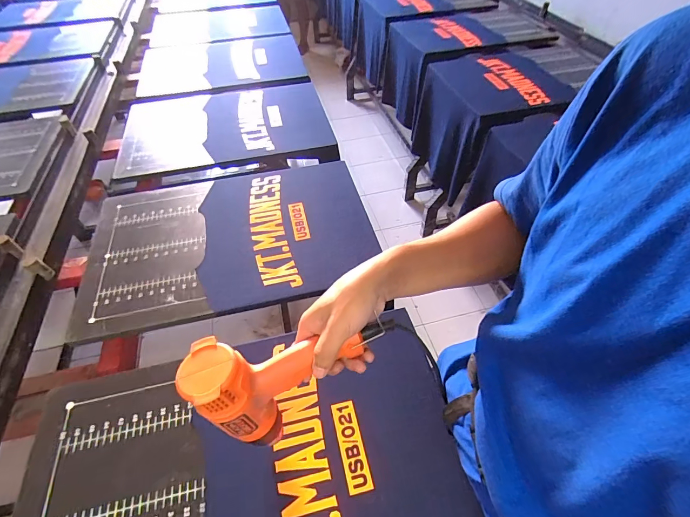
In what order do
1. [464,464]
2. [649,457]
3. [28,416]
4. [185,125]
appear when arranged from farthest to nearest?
[185,125], [28,416], [464,464], [649,457]

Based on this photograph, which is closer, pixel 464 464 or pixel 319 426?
pixel 464 464

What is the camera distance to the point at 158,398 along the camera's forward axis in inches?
22.04

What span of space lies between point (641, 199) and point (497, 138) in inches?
40.77

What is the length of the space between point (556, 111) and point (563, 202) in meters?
1.12

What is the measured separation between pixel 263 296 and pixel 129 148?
2.396ft

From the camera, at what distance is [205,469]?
19.40 inches

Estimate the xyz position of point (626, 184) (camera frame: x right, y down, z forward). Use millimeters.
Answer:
(188, -50, 237)

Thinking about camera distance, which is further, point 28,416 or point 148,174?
point 148,174

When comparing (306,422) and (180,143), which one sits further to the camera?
(180,143)

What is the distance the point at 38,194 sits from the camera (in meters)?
1.03

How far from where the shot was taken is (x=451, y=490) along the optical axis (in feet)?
1.55

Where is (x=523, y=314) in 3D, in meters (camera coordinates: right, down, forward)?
(0.176, 0.055, 0.349)

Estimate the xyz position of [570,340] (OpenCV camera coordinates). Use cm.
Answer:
(17.3, 6.3, 27.2)

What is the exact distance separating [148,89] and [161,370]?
1236 millimetres

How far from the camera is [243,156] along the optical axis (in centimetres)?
98.8

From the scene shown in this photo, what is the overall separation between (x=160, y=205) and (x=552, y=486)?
897mm

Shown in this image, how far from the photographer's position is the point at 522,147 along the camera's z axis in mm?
1186

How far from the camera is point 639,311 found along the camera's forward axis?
223 millimetres

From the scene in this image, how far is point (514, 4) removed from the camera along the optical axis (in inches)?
78.96

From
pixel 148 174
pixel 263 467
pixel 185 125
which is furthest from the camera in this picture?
pixel 185 125

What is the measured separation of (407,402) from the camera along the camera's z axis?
0.55 m

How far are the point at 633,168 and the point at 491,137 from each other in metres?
0.99
